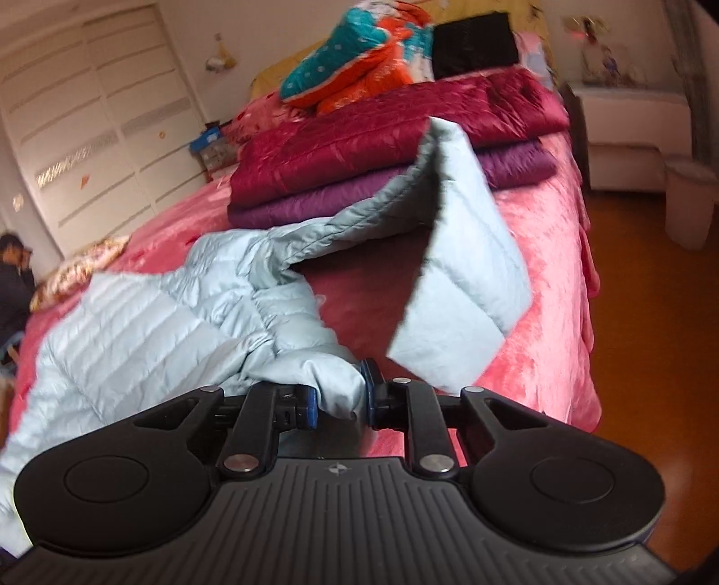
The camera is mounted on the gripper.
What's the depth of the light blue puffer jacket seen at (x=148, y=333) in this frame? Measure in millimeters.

around 259 millimeters

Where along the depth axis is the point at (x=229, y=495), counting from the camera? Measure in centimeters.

around 4.7 centimeters

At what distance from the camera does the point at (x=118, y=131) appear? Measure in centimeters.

around 196.8 centimeters

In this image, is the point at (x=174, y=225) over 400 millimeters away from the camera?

yes

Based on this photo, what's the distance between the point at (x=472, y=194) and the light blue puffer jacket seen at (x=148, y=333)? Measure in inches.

around 10.9 inches

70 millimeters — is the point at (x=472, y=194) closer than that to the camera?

no

